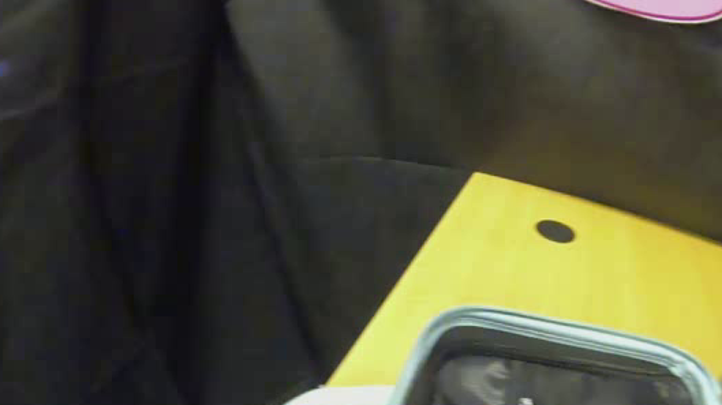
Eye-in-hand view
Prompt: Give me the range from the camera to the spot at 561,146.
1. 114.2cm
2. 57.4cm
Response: 2

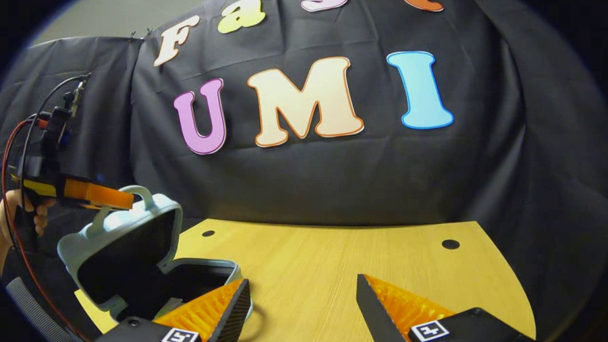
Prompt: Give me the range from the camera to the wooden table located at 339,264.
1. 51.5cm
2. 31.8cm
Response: 1

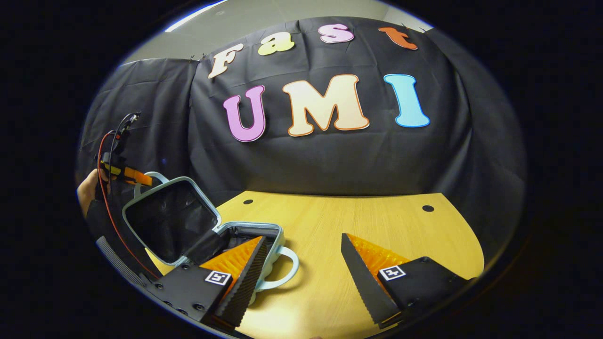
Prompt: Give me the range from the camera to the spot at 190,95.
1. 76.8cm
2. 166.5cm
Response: 1

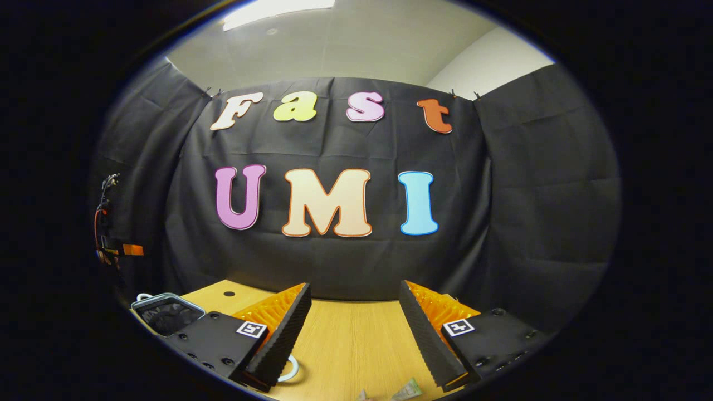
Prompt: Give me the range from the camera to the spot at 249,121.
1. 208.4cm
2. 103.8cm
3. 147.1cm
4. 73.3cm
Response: 4

